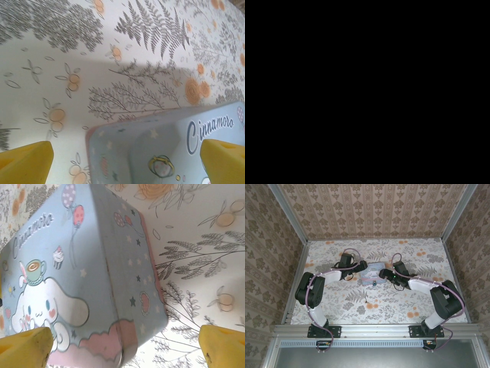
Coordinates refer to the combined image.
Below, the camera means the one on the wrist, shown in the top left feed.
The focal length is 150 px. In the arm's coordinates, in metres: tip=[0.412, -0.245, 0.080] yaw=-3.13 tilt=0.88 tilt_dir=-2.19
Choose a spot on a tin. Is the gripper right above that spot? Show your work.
Tin: pixel (153, 141)
Where the gripper would land: (126, 146)
Gap right in the picture: about 0.009 m
Gap up in the picture: about 0.004 m
Picture right, in the arm's axes = (cos(yaw), sin(yaw)) = (cos(-3.13), sin(-3.13)) = (-1.000, -0.012)
Picture up, in the arm's axes = (-sin(yaw), cos(yaw)) = (0.012, -1.000)
Move = gap right * picture right + gap up * picture up = 0.009 * (-1.000, -0.012) + 0.004 * (0.012, -1.000) = (-0.009, -0.004) m
New position = tip + move = (0.412, -0.245) + (-0.009, -0.004) = (0.403, -0.249) m
Length of the move = sqrt((-0.009)^2 + (-0.004)^2) = 0.010 m
Lined up (within 0.02 m)? 0.010 < 0.02, so yes
